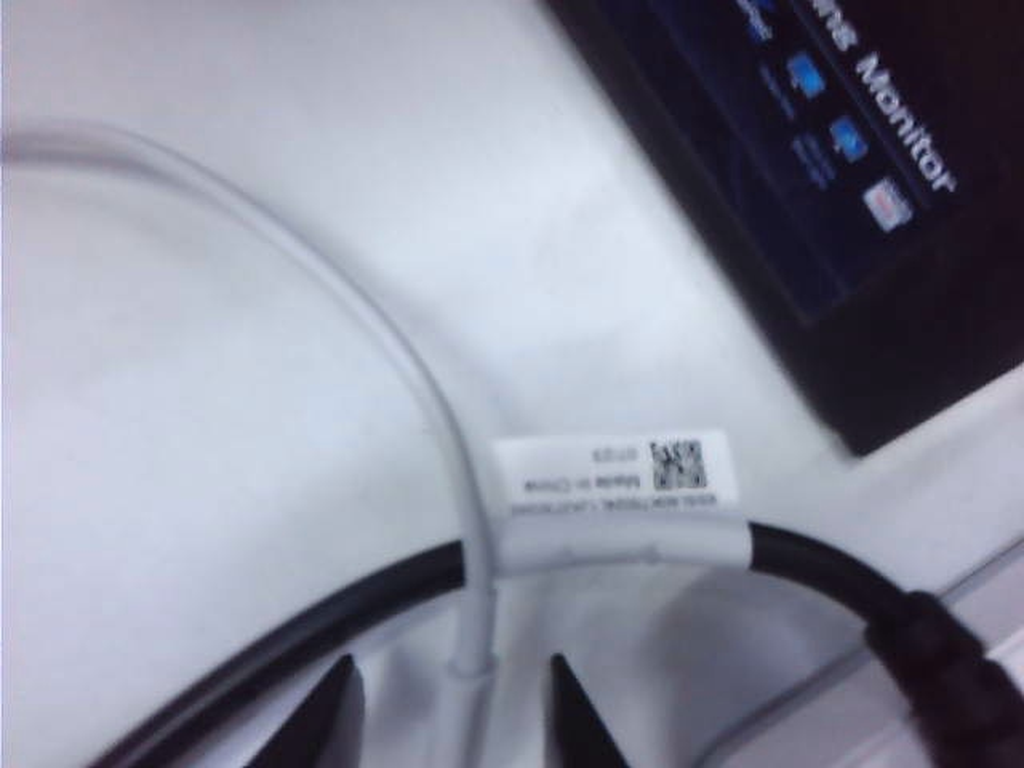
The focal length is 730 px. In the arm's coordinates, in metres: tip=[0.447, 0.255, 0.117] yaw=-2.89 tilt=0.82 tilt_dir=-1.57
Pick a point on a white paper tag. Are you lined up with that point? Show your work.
White paper tag: pixel (616, 474)
Where the gripper would land if lowered straight down: (438, 651)
Offset right in the picture ~ 0.022 m
Offset up in the picture ~ 0.026 m
Picture right, in the arm's axes = (cos(yaw), sin(yaw)) = (cos(-2.89), sin(-2.89)) = (-0.969, -0.249)
Picture up, in the arm's axes = (-sin(yaw), cos(yaw)) = (0.249, -0.969)
Move = offset right * picture right + offset up * picture up = 0.022 * (-0.969, -0.249) + 0.026 * (0.249, -0.969) = (-0.015, -0.031) m
Goal = tip + move = (0.447, 0.255) + (-0.015, -0.031) = (0.432, 0.224) m
Length of the move = sqrt((-0.015)**2 + (-0.031)**2) = 0.034 m
Lined up (within 0.02 m)? 0.034 >= 0.02, so no
